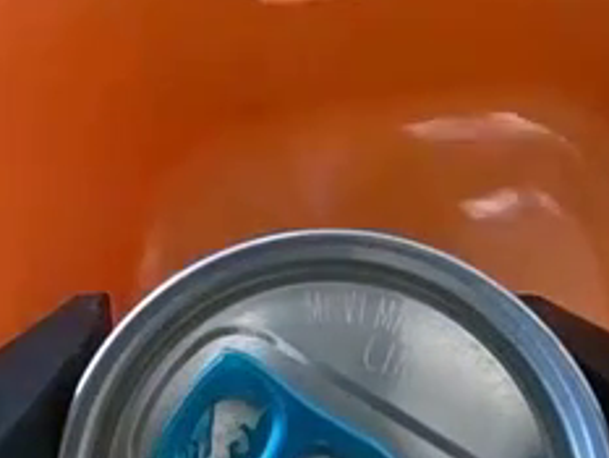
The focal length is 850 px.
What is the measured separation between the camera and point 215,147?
0.817 feet

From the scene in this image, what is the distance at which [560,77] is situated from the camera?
240 mm

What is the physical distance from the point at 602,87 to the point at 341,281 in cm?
17.1

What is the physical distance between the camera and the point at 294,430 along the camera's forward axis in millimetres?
83

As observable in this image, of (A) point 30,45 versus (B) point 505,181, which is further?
(B) point 505,181

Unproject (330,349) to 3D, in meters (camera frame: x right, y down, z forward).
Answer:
(0.002, 0.012, 0.090)

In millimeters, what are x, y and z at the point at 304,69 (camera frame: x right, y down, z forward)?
(0, -43, 225)

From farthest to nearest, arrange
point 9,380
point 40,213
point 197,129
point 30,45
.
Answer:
point 197,129, point 40,213, point 30,45, point 9,380

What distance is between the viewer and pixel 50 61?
16.9cm

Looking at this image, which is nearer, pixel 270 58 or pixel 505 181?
pixel 270 58

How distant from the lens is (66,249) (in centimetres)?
20.2

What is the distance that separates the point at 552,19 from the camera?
0.215 metres

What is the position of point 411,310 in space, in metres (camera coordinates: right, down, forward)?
(0.011, 0.008, 0.091)

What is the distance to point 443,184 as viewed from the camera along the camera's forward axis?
24.9 cm

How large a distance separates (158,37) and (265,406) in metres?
0.124

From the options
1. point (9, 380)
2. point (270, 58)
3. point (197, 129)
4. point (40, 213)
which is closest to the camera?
point (9, 380)

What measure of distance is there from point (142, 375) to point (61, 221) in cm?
12.1

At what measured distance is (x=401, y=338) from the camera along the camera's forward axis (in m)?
0.090

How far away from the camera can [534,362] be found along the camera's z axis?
0.085 metres

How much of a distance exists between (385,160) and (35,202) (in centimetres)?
10.7

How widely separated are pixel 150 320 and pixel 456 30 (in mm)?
154

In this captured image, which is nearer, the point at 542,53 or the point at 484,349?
the point at 484,349
